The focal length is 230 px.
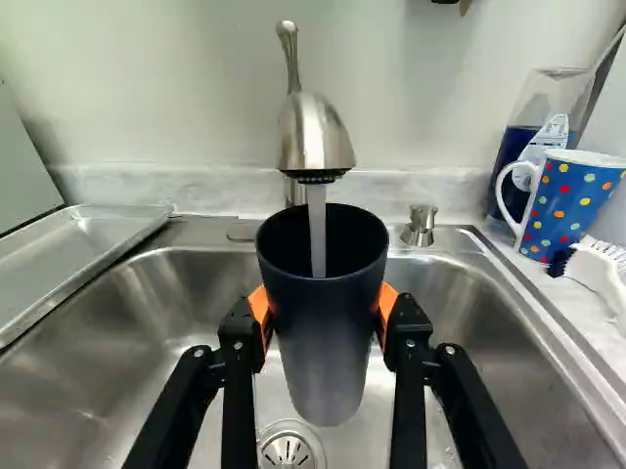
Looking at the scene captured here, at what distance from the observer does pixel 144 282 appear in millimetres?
362

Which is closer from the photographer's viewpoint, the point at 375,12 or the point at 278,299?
the point at 278,299

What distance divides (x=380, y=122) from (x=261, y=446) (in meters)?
0.537

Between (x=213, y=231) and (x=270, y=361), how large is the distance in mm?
255

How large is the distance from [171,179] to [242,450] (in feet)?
1.631

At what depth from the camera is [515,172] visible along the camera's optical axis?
12.92 inches

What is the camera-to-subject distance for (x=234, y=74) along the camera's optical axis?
1.230 feet

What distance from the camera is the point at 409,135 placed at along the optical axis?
0.407 meters

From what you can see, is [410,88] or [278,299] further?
[410,88]

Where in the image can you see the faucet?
[316,135]

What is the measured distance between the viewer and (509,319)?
26.4cm

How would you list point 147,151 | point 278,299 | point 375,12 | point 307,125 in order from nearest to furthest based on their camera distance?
point 278,299, point 307,125, point 375,12, point 147,151

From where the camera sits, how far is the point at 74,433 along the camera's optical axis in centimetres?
26.5

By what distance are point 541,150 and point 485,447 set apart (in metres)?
0.394

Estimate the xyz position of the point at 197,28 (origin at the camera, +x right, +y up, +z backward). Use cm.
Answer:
(-19.1, 32.9, -34.6)

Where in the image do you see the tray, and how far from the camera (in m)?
(73, 260), 0.342 m

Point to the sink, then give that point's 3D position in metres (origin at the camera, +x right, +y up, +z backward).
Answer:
(479, 322), at (0.205, -0.102, -0.302)

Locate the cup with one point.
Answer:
[326,327]

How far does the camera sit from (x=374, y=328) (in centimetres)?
14.0

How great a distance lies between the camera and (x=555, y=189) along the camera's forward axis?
0.286 metres

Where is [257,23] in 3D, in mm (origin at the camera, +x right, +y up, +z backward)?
(-96, 328, -339)
